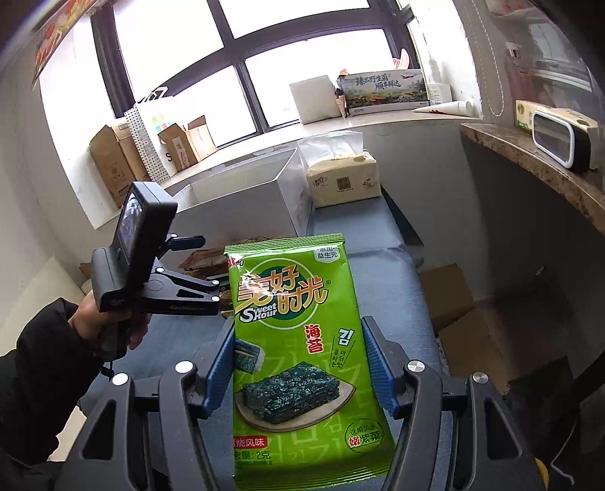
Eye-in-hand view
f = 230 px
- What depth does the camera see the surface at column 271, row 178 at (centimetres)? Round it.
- 48 cm
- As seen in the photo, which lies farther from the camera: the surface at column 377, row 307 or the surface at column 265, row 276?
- the surface at column 377, row 307
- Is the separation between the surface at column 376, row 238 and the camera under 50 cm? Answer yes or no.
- yes
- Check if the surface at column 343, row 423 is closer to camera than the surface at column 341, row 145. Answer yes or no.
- yes
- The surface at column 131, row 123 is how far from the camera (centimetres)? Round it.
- 68 cm
